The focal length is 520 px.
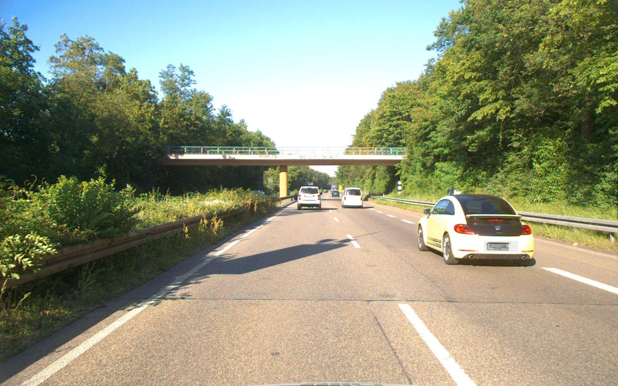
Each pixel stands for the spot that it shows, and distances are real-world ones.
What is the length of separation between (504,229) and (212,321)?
235 inches

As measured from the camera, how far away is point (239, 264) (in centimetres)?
1055

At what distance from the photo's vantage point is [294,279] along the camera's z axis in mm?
8890

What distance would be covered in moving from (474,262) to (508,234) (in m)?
0.84

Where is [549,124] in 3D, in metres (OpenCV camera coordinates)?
(13.37, -3.52, 29.46)

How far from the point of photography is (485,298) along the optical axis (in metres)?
7.58

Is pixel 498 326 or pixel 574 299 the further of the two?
pixel 574 299

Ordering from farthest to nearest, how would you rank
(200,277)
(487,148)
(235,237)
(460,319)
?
(487,148), (235,237), (200,277), (460,319)

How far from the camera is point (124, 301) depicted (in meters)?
7.06

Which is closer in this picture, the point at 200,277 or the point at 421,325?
the point at 421,325

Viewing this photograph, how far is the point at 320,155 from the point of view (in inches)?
2745

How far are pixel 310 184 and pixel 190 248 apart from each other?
26860mm

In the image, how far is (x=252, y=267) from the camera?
33.6ft

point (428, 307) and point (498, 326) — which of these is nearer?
point (498, 326)

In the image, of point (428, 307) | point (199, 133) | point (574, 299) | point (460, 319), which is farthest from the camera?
point (199, 133)

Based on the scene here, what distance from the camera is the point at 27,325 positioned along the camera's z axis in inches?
211

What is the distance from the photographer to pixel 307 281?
28.5ft

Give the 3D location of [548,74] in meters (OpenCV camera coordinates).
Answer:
(10.47, -4.91, 23.17)

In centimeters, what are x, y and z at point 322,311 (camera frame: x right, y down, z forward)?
(10, 147, 657)

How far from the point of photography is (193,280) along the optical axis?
8639 millimetres

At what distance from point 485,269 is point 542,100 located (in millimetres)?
17250

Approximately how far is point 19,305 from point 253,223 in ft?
58.2

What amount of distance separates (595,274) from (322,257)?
5.50 m
